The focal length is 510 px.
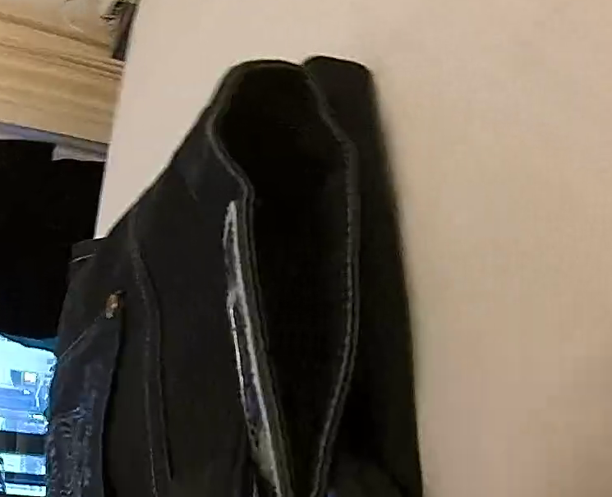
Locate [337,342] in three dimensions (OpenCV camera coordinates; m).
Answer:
(0.008, 0.023, 0.121)

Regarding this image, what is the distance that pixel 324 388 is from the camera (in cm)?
11.4

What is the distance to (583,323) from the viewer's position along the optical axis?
0.09 m

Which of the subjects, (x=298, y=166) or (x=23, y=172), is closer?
(x=298, y=166)

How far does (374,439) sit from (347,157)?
7.6cm

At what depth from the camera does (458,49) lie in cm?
13.7

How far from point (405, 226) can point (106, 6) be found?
213.6 cm

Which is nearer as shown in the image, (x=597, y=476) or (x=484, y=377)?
(x=597, y=476)

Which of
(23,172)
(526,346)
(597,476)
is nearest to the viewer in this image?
(597,476)

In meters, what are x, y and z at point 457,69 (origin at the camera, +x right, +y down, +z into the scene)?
(0.044, -0.053, 0.136)

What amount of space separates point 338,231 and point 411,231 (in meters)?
0.02

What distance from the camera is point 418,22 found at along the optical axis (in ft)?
0.51

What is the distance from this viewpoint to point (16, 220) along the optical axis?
3.787 feet

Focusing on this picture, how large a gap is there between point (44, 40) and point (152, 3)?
4.599 ft

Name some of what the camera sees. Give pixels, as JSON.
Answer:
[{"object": "pants", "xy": [284, 235]}]

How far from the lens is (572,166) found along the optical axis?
99mm

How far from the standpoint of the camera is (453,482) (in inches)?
4.19

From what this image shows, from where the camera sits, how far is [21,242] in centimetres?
114.2
